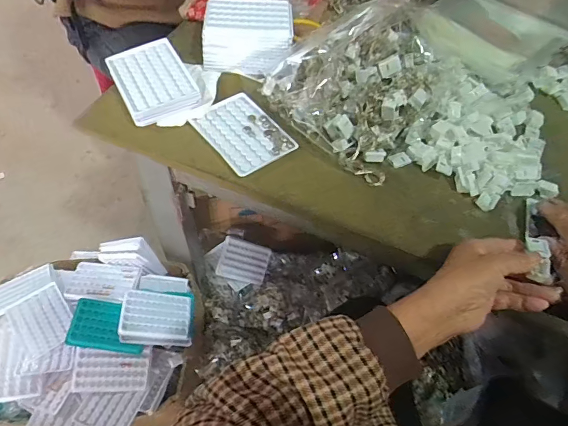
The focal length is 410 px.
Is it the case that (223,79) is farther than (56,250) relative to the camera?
No

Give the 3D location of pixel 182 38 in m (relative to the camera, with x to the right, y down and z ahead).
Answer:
(-0.171, -0.295, 0.693)

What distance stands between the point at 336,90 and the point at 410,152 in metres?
0.129

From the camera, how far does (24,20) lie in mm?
2049

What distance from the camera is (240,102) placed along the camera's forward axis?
584 millimetres

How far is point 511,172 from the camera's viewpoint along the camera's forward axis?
526mm

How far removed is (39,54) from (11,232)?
1.087 m

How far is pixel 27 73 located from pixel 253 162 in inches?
70.97

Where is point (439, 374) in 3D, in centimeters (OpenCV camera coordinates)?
(36.1, 37.6, 95.4)

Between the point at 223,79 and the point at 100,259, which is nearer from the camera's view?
the point at 223,79

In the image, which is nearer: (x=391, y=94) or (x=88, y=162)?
(x=391, y=94)

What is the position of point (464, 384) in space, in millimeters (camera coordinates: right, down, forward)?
(446, 425, 1016)

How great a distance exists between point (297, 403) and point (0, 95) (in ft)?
6.394

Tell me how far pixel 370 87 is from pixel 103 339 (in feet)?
2.028

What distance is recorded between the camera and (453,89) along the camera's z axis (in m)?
0.608

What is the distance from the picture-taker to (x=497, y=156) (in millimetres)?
530

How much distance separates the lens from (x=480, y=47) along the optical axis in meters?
0.659

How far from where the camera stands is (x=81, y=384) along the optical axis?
2.361 ft

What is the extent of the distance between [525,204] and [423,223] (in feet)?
0.427

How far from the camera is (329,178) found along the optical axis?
0.534 meters

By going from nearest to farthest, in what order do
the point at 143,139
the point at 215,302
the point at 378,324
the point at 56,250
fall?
the point at 378,324
the point at 143,139
the point at 215,302
the point at 56,250

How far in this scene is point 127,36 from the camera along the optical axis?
86.1cm

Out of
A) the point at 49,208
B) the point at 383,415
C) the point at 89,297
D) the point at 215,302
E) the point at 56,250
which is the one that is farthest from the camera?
the point at 49,208
